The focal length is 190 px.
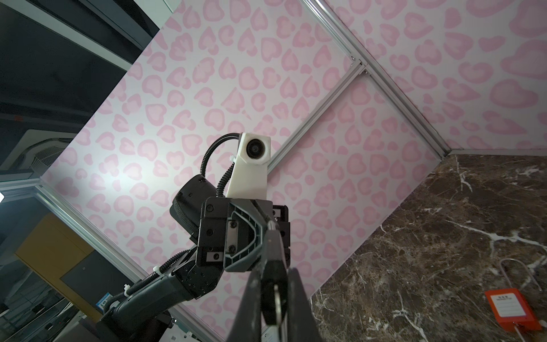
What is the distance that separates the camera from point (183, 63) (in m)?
0.639

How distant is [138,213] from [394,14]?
94.5cm

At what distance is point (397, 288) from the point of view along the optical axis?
441 mm

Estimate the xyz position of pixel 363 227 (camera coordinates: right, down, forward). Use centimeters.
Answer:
(33.3, 18.8, 69.9)

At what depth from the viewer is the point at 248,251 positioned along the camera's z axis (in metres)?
0.156

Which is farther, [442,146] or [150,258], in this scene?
[150,258]

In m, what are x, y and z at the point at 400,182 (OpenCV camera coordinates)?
(0.458, 0.036, 0.683)

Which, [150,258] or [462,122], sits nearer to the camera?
[462,122]

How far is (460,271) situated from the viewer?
37.0 centimetres

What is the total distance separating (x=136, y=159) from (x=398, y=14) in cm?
85.9

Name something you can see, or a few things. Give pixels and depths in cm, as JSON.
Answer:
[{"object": "key", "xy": [273, 293], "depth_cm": 7.8}]

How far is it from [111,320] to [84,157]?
22.19 inches

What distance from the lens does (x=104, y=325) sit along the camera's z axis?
33.7 centimetres

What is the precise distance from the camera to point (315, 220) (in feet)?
2.293

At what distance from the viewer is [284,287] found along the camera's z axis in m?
0.079

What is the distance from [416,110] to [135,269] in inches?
42.56

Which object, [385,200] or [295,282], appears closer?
[295,282]

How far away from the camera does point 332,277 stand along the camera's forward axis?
0.631m
